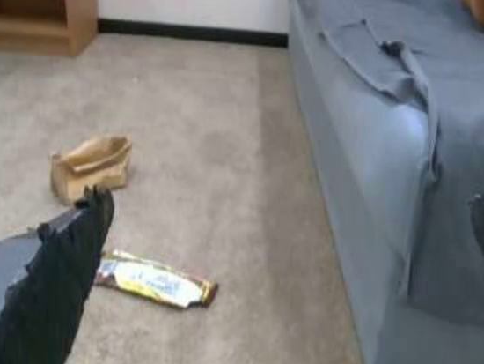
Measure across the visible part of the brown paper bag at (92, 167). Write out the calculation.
Physical size ≈ 16.4 cm
Edges: (51, 181), (130, 155)
Apparent size = √((130 − 51)² + (181 − 155)²) = 83 px
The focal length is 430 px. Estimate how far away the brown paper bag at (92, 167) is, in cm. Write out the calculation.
Distance from the camera = focal length × physical size ÷ apparent size = 430 × 16.4 ÷ 83 = 85.0 cm
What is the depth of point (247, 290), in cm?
71.5
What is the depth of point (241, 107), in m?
1.33
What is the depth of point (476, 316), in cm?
46.8
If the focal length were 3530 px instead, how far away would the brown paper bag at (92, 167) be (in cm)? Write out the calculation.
Distance from the camera = focal length × physical size ÷ apparent size = 3530 × 16.4 ÷ 83 = 697.5 cm
